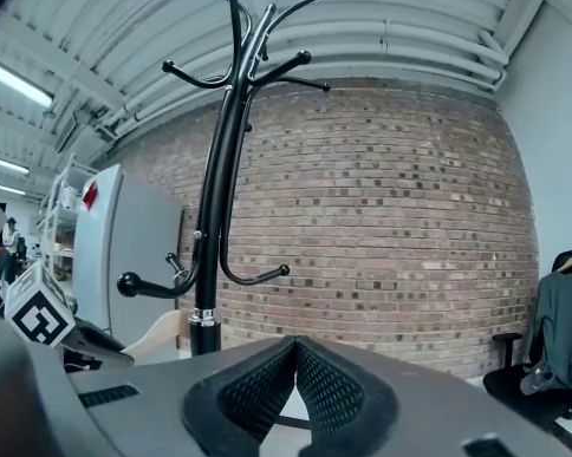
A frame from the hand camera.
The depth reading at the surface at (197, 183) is 126 centimetres.
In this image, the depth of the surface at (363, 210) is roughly 94 centimetres.
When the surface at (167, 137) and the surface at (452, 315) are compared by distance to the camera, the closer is the surface at (452, 315).
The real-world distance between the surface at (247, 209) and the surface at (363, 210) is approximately 70 centimetres.
